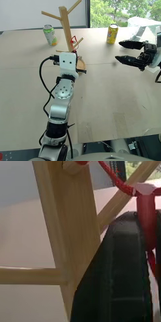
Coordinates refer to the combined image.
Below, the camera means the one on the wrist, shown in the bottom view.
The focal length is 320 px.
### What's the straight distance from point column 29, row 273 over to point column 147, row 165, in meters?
Somewhere around 0.091 meters.

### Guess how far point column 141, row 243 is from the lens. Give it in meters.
Looks like 0.077 meters.

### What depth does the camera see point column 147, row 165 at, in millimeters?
183 millimeters from the camera.

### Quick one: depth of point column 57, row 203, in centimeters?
About 15.6 centimeters from the camera.

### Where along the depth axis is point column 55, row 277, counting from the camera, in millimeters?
About 167 millimeters.

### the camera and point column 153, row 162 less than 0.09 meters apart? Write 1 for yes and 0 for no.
0

